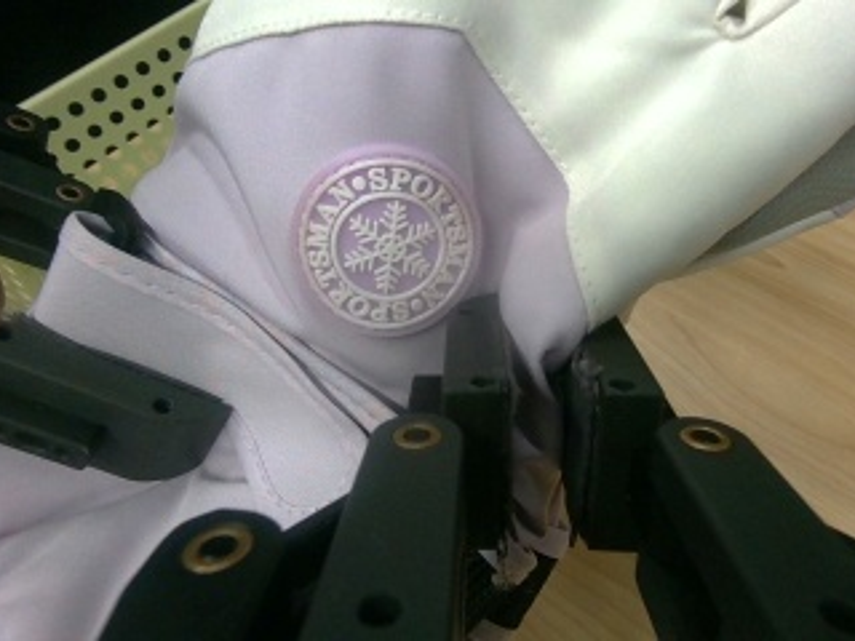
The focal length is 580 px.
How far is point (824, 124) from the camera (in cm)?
7.7
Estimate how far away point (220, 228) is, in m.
0.09
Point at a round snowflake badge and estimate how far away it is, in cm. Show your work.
Pixel: (388, 223)
Edge pixels: (323, 176), (449, 302)
Size in the image = √((449 - 323)² + (302 - 176)²) = 178 px
Real size ≈ 2.6 cm
Distance from the camera = focal length × real size / size in the image = 580 × 2.6 / 178 = 8.5 cm
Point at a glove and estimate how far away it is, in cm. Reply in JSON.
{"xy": [436, 153], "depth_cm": 8.5}
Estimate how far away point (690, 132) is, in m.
0.08
